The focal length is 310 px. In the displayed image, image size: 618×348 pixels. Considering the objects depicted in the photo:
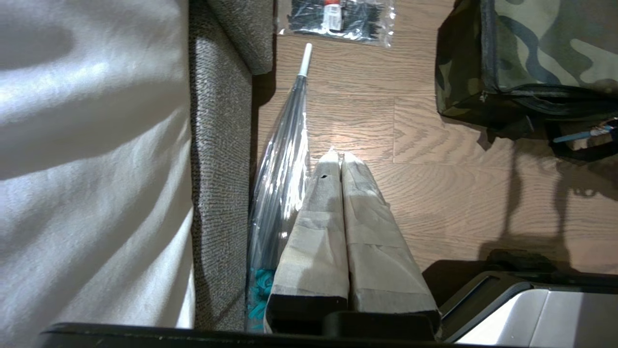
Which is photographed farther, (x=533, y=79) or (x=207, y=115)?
(x=533, y=79)

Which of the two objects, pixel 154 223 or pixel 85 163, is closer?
pixel 85 163

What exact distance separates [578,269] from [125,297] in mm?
747

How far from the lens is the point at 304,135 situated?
0.595 m

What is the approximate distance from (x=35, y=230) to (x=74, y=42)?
0.090m

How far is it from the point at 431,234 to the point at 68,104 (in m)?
0.588

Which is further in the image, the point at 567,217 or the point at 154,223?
the point at 567,217

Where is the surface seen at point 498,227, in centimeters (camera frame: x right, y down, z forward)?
(36.3, 9.3, 59.7)

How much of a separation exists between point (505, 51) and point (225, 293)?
0.495 m

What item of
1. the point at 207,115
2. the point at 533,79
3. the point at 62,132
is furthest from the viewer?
the point at 533,79

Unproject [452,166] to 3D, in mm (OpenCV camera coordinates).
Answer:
(277, -22, 604)

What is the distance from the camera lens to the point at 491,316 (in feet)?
1.170

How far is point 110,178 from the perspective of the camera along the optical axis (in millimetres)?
177

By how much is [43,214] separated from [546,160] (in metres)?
0.740

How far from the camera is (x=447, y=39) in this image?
22.01 inches

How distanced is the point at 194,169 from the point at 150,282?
11.4 centimetres

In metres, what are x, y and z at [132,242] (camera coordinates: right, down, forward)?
(-0.111, 0.040, 0.195)

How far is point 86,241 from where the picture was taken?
159mm

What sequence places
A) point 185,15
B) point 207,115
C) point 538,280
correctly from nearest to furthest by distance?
point 185,15 < point 207,115 < point 538,280

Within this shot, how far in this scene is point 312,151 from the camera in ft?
2.016

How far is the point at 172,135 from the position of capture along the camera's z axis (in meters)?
0.247

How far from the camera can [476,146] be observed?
60.5cm

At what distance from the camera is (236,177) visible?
0.414 metres
